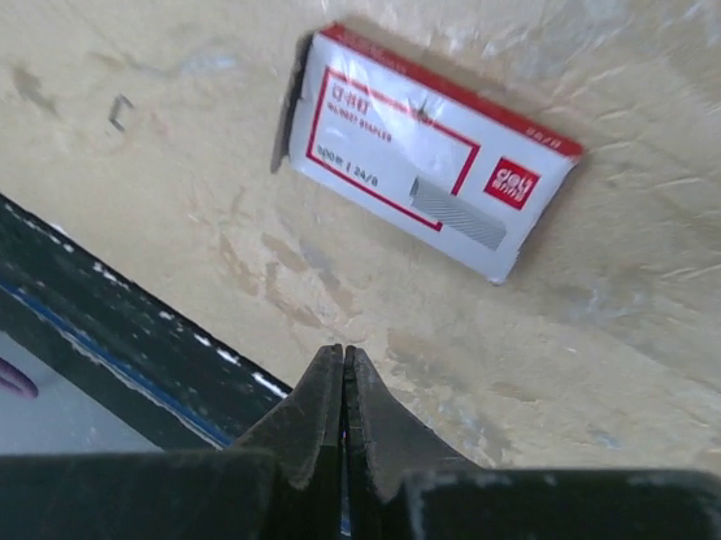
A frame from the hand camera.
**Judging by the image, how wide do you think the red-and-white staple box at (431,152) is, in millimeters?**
39 millimeters

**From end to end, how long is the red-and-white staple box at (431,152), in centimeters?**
7.2 centimeters

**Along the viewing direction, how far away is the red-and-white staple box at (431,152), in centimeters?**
13.6 centimeters

